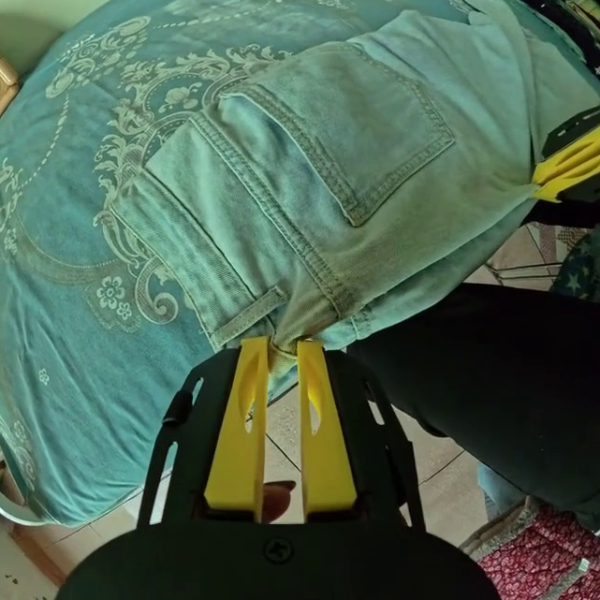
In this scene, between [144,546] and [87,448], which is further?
[87,448]

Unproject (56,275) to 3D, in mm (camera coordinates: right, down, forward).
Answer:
(-314, -50, 255)

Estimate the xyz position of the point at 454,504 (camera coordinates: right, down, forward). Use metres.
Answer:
(0.746, 0.882, 0.844)

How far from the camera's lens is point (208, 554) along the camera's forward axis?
3.5cm

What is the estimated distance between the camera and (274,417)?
2.611 ft

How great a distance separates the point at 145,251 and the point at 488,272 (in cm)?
107.2

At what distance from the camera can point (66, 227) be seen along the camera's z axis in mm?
259

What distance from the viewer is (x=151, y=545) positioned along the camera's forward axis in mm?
34

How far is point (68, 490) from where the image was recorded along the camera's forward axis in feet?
0.763

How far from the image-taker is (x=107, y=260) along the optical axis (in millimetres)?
255

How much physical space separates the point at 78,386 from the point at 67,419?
62 millimetres

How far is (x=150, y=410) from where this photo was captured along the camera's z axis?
244 mm

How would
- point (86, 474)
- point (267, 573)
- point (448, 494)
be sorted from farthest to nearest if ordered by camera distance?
1. point (448, 494)
2. point (86, 474)
3. point (267, 573)

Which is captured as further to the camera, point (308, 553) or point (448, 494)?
point (448, 494)

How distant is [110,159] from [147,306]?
0.205m

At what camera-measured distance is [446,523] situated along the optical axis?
841mm

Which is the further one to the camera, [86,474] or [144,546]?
[86,474]

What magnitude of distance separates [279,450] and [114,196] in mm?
850

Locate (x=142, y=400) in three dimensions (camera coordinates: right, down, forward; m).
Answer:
(-0.176, 0.105, 0.245)

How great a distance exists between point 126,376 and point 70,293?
0.442ft

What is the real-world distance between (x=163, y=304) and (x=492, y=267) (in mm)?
1073

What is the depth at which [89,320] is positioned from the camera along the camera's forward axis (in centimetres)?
25.1

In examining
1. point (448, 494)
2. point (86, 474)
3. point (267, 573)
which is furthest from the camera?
point (448, 494)
